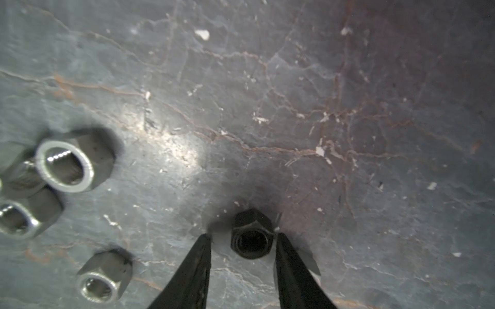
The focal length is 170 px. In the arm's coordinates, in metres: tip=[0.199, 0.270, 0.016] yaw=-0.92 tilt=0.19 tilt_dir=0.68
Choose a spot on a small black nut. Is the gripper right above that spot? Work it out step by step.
Small black nut: at (251, 240)
Spot straight below the gripper: (241, 246)
Error right in the image ≈ 0.006 m
Error up in the image ≈ 0.006 m
Image right, in the arm's axes = (cos(yaw), sin(yaw)) = (cos(-0.92), sin(-0.92)) = (0.606, -0.796)
Image up, in the arm's axes = (-sin(yaw), cos(yaw)) = (0.796, 0.606)
Move = error right × image right + error up × image up = 0.006 × (0.606, -0.796) + 0.006 × (0.796, 0.606) = (0.008, -0.001) m
Goal = tip + move = (0.199, 0.270) + (0.008, -0.001) = (0.207, 0.269) m
Distance to move = √(0.008² + (-0.001)²) = 0.008 m
Lined up (within 0.02 m)? 0.008 < 0.02, so yes
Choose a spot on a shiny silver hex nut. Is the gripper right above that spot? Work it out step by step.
Shiny silver hex nut: at (38, 207)
Spot straight below the gripper: (241, 246)
Error right in the image ≈ -0.099 m
Error up in the image ≈ 0.025 m
Image right, in the arm's axes = (cos(yaw), sin(yaw)) = (cos(-0.92), sin(-0.92)) = (0.606, -0.796)
Image up, in the arm's axes = (-sin(yaw), cos(yaw)) = (0.796, 0.606)
Move = error right × image right + error up × image up = -0.099 × (0.606, -0.796) + 0.025 × (0.796, 0.606) = (-0.040, 0.094) m
Goal = tip + move = (0.199, 0.270) + (-0.040, 0.094) = (0.159, 0.364) m
Distance to move = √((-0.040)² + 0.094²) = 0.102 m
Lined up (within 0.02 m)? 0.102 ≥ 0.02, so no
